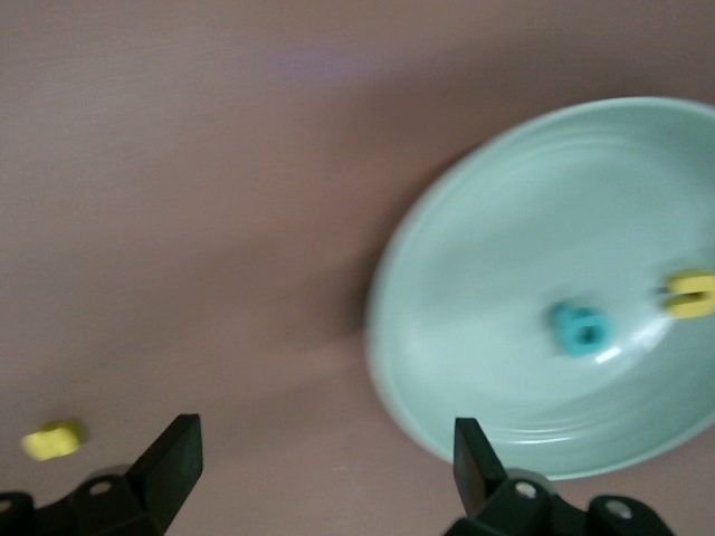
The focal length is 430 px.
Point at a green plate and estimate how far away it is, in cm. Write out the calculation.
Position in the image: (587, 203)
Endpoints: (372, 288), (663, 288)
Apparent span = 663 − 372 = 291 px
Actual span ≈ 14.9 cm
Depth = focal length × actual span / apparent span = 430 × 14.9 / 291 = 22.0 cm
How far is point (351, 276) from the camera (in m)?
0.217
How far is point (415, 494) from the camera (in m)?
0.280
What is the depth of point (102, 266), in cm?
21.0
